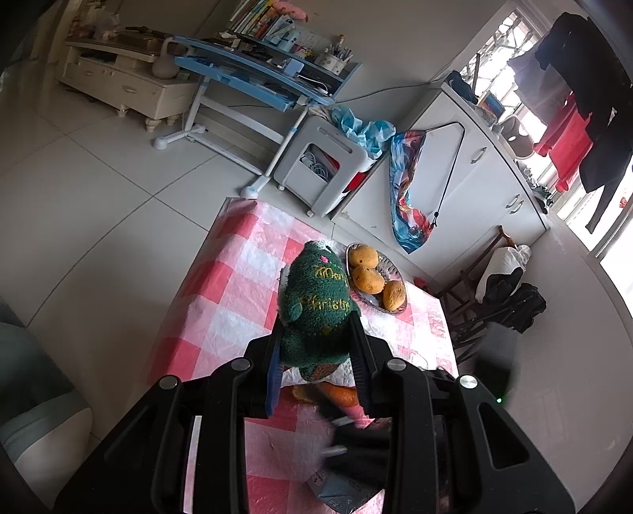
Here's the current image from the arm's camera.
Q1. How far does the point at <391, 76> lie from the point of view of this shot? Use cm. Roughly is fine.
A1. 100

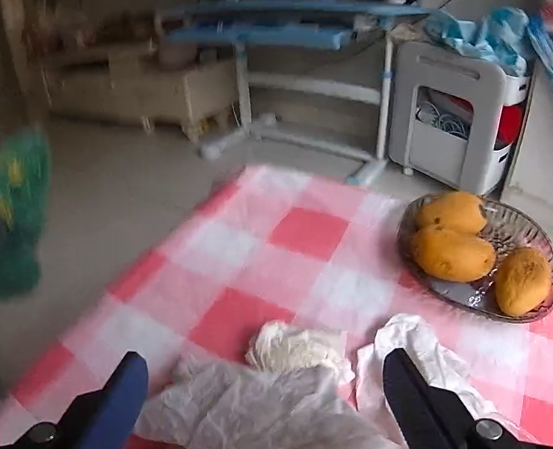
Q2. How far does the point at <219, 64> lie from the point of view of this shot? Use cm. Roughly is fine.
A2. 139

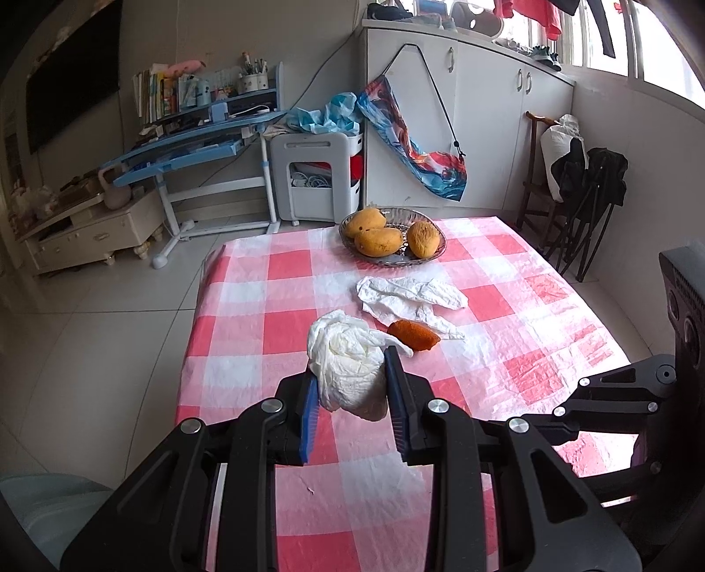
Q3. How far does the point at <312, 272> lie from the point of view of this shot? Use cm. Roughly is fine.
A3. 33

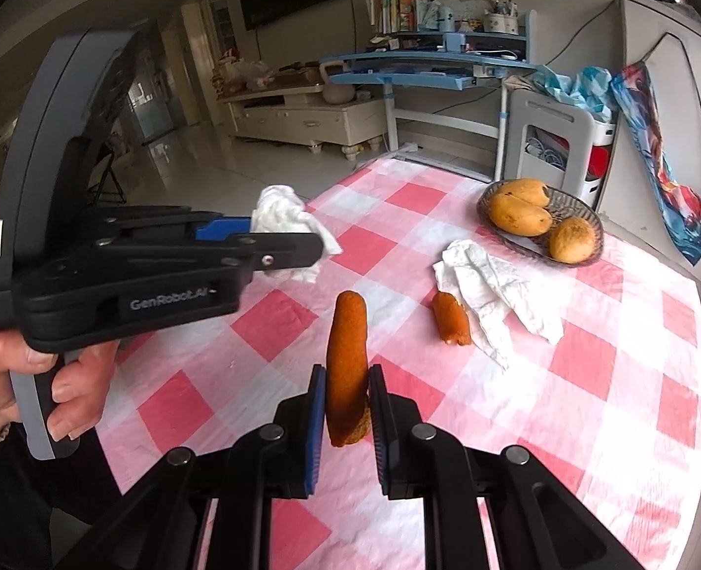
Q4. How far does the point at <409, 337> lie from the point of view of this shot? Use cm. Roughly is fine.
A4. 21

